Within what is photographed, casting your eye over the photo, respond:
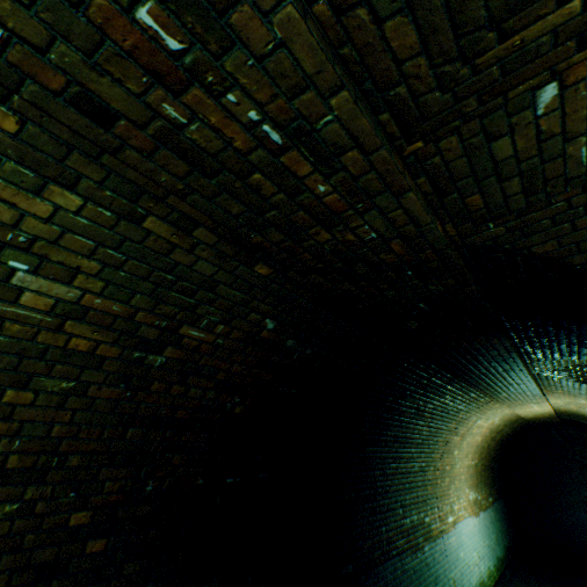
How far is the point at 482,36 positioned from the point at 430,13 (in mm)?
174

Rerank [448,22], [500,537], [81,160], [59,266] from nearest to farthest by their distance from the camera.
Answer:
[448,22] → [81,160] → [59,266] → [500,537]

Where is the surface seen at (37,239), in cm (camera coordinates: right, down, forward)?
(-113, -23, 165)

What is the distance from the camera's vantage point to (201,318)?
7.97 feet

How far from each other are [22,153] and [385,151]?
1376 millimetres

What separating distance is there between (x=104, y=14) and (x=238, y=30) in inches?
13.5

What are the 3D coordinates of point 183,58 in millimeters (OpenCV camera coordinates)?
(-320, -681, 1108)

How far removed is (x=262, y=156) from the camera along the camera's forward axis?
145cm

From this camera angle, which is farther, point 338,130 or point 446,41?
point 338,130

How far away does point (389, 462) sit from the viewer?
19.8 feet

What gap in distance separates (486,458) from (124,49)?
14.6 meters

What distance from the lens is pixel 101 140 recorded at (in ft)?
4.36

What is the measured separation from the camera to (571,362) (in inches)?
218

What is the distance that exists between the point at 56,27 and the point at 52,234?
91 centimetres

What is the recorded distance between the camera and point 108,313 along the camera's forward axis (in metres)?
2.06

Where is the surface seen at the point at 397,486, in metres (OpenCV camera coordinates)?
(1.81, 3.39, 6.38)

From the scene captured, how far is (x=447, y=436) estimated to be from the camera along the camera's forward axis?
8.09m

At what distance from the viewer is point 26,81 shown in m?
1.13

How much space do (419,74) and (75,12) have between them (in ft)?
3.40

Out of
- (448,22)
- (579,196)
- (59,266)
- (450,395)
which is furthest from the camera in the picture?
(450,395)

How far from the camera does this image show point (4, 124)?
132cm

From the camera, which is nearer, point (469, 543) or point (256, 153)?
point (256, 153)

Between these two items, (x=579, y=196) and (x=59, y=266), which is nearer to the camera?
(x=59, y=266)
